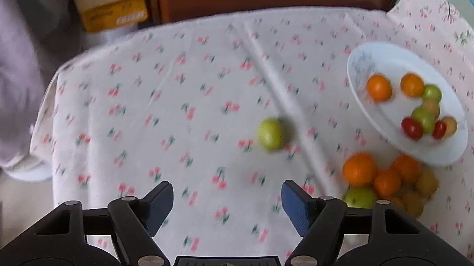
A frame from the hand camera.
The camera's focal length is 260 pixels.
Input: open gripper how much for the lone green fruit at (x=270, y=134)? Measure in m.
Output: 0.024 meters
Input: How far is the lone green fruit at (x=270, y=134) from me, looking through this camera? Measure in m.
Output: 0.231 meters
